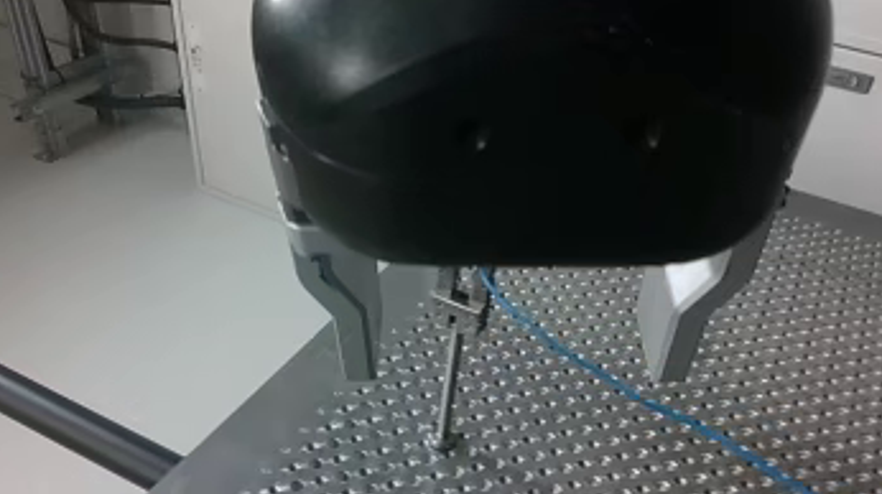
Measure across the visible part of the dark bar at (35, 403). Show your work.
Actual span ≈ 2.8 cm
Opposite edges: (25, 424), (43, 388)
Apparent span = √((43 - 25)² + (424 - 388)²) = 40 px
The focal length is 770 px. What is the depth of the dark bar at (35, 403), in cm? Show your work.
Distance from the camera = focal length × actual span / apparent span = 770 × 2.8 / 40 = 53.9 cm
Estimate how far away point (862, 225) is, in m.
0.799
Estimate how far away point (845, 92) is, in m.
1.159
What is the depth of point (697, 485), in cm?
51.0
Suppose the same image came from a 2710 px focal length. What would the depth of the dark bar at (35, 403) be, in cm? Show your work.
Distance from the camera = focal length × actual span / apparent span = 2710 × 2.8 / 40 = 189.7 cm
